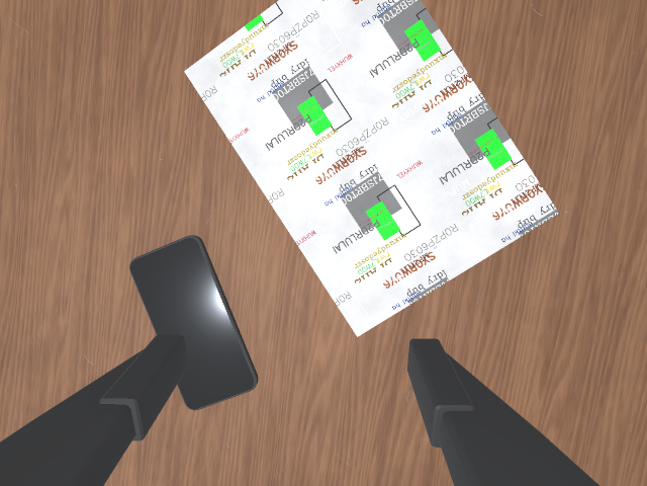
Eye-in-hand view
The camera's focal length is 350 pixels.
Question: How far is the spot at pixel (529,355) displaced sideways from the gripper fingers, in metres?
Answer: right by 0.190 m

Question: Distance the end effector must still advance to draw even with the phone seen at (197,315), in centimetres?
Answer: approximately 19.8 cm

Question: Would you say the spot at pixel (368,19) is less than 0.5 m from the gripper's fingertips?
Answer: yes

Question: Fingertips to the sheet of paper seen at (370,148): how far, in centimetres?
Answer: approximately 24.5 cm

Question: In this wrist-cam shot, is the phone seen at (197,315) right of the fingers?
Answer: no

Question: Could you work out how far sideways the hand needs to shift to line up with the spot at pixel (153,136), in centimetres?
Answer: left by 16.0 cm

